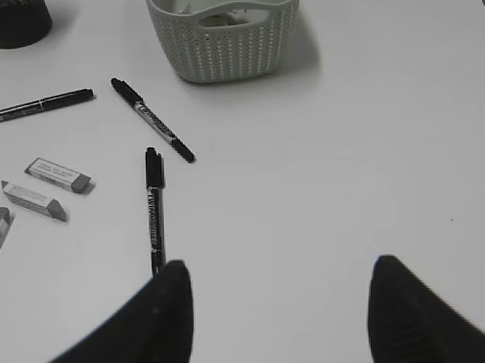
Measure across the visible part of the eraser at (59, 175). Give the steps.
True span ≈ 5.8 cm
Opposite edges: (29, 164), (91, 188)
Span in the image = √((91 − 29)² + (188 − 164)²) = 66 px
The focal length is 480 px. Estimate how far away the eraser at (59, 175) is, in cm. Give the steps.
Distance from the camera = focal length × true span / span in the image = 480 × 5.8 / 66 = 42.2 cm
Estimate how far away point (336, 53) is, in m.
0.553
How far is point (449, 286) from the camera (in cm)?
38.0
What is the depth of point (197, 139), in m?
0.467
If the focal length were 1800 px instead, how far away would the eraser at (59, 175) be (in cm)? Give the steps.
Distance from the camera = focal length × true span / span in the image = 1800 × 5.8 / 66 = 158.2 cm
